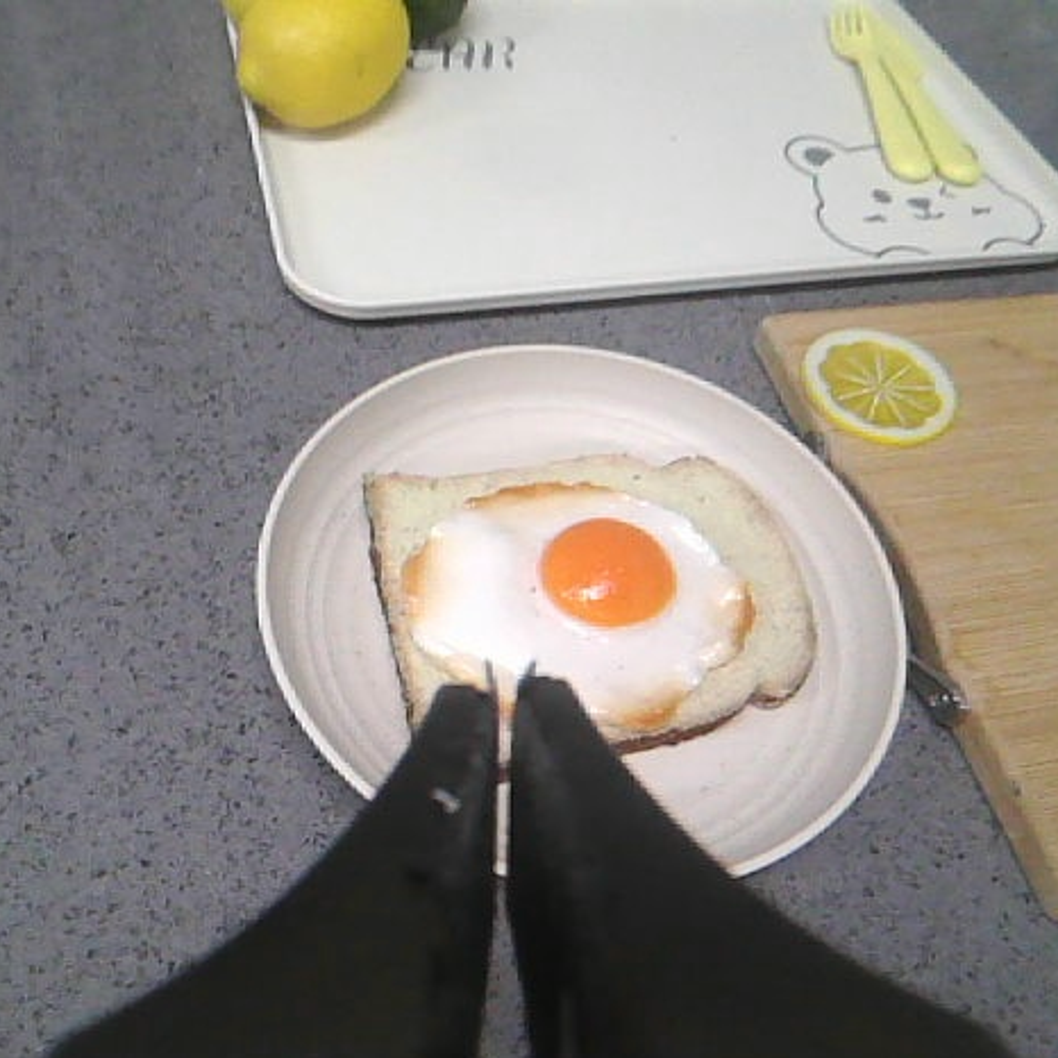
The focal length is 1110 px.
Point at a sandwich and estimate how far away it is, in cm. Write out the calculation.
Location: (589, 598)
Opposite edges: (387, 621), (804, 586)
Size in pixels = √((804 − 387)² + (621 − 586)²) = 418 px
Physical size ≈ 13.3 cm
Depth = focal length × physical size / size in pixels = 1110 × 13.3 / 418 = 35.3 cm
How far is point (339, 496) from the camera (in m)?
0.367
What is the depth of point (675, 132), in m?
0.543
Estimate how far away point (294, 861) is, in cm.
30.2
